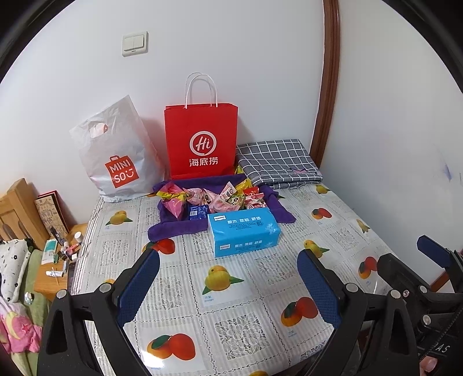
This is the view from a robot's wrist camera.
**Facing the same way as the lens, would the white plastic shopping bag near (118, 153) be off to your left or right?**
left

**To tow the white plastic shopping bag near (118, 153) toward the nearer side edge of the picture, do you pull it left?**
yes

